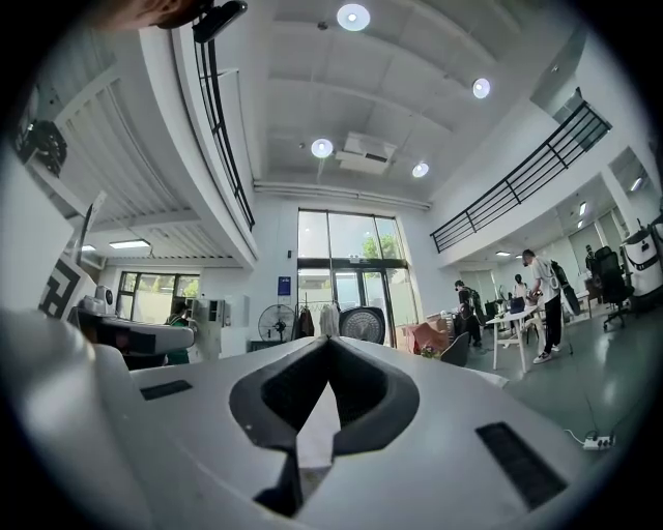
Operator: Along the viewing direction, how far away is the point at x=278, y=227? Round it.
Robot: Approximately 4.06 m.
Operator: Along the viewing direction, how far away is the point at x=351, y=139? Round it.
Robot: Approximately 3.34 m.
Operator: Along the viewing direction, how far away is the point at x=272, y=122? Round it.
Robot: Approximately 3.17 m.
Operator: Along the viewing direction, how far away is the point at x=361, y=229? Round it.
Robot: Approximately 4.93 m.
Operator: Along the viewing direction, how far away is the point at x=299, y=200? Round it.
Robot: Approximately 4.54 m.
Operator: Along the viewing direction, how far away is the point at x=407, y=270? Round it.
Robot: Approximately 4.73 m.
